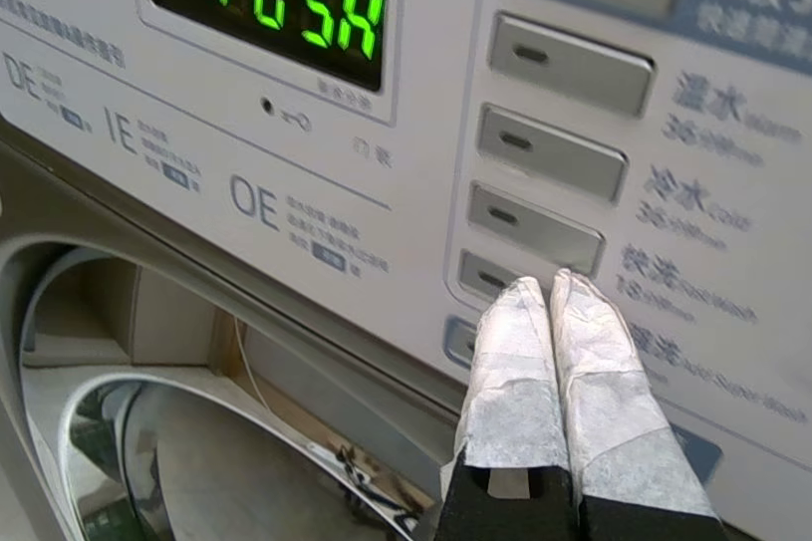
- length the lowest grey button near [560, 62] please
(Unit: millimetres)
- Approx. 28 mm.
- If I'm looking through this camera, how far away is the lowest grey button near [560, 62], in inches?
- Approx. 4.2 in.
